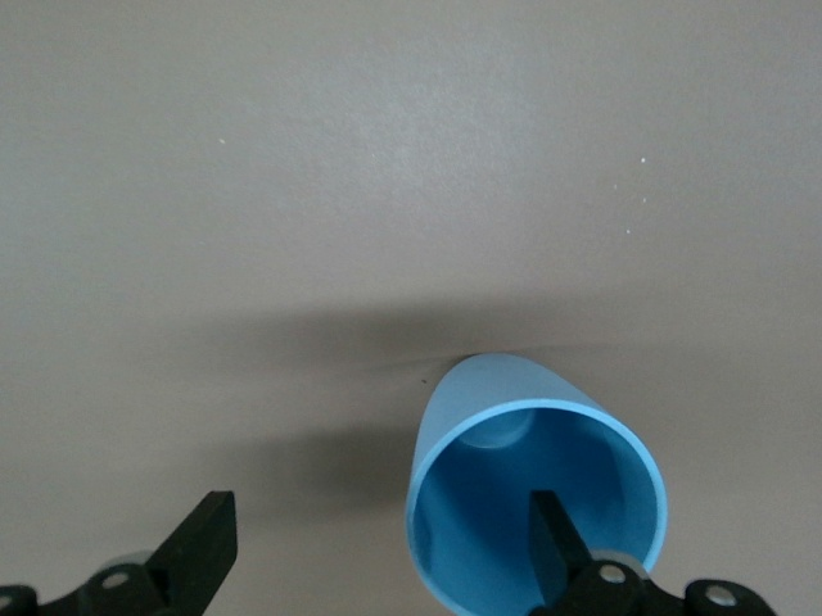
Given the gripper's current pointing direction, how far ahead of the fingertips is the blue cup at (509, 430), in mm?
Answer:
82 mm
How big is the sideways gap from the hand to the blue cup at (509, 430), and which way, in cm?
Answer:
5.7 cm to the right
